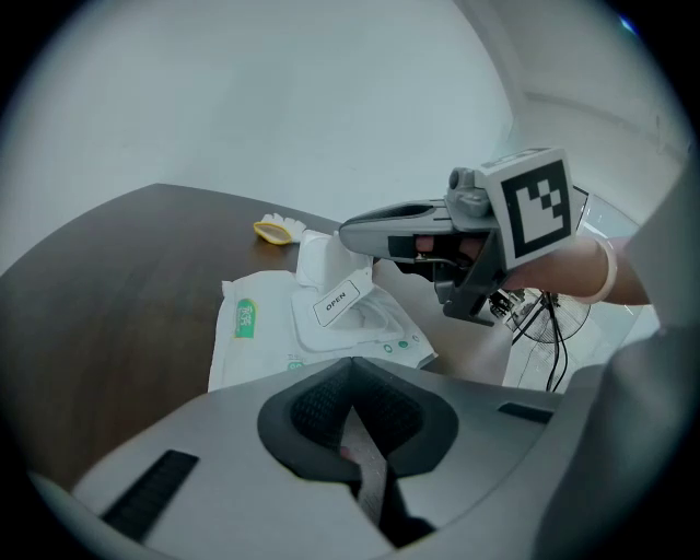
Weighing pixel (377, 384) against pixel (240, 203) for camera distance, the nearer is pixel (377, 384).
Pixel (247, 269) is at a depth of 20.7 centimetres.
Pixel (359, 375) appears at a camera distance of 9.5 centimetres.
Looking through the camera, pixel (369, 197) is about 79.4 centimetres away.
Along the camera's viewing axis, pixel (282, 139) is 47.5 centimetres out.
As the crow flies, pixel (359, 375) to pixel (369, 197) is 85.2 centimetres.
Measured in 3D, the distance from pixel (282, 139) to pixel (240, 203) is 29.8 centimetres.
